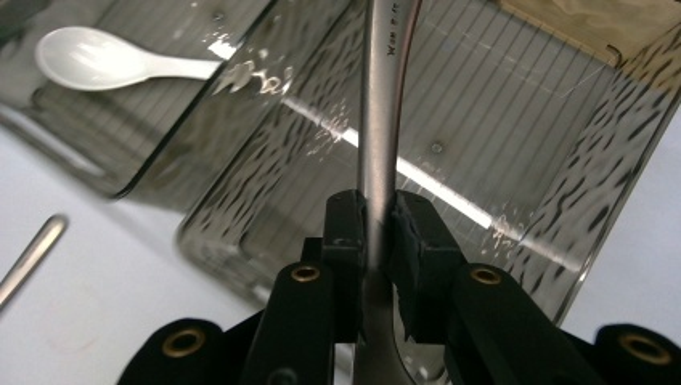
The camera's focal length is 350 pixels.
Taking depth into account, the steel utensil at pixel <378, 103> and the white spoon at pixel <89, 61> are 9 inches apart.
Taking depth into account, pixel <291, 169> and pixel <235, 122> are 2 inches apart.
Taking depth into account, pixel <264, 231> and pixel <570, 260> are 7 inches apart.
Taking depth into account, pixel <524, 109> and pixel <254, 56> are 7 inches apart.
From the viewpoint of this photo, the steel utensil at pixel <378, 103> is 3 inches away.
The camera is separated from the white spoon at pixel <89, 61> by 9 inches.
